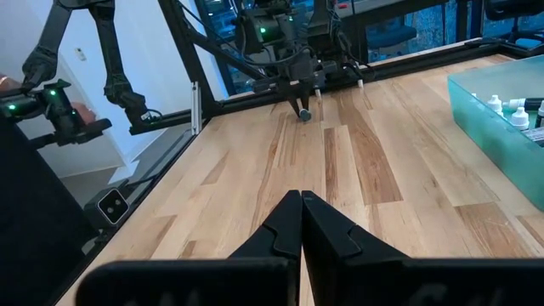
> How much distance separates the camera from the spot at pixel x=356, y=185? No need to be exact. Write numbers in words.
Three hundred thirty-nine millimetres.
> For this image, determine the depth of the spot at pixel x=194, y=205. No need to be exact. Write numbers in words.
Three hundred ninety-nine millimetres.
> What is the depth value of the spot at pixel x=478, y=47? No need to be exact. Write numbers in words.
Six hundred sixty-five millimetres.
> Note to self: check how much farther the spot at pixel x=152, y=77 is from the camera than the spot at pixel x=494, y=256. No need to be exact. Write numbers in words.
Two thousand four hundred eighty-one millimetres.
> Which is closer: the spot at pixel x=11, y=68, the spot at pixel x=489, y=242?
The spot at pixel x=489, y=242.
